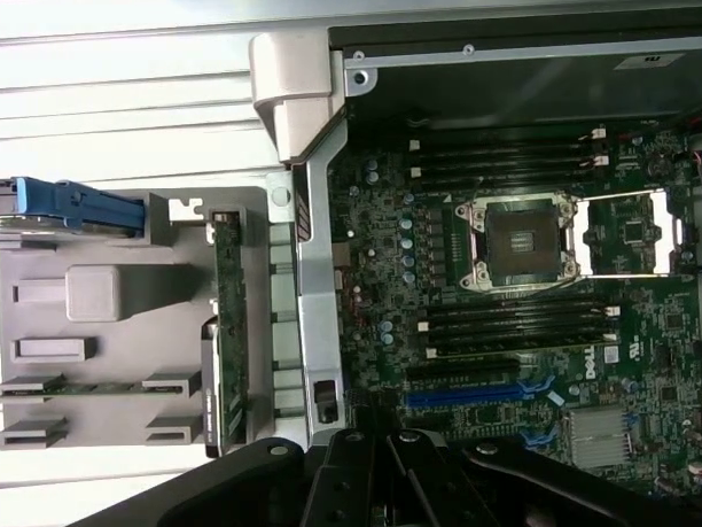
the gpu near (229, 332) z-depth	12.0 in.
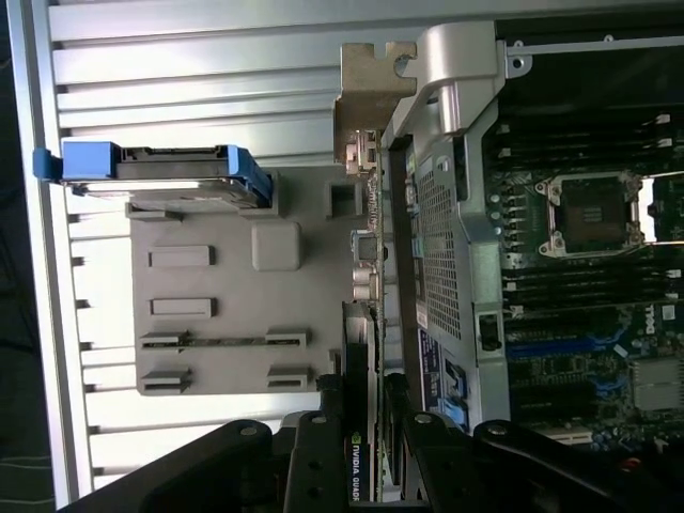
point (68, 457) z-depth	15.5 in.
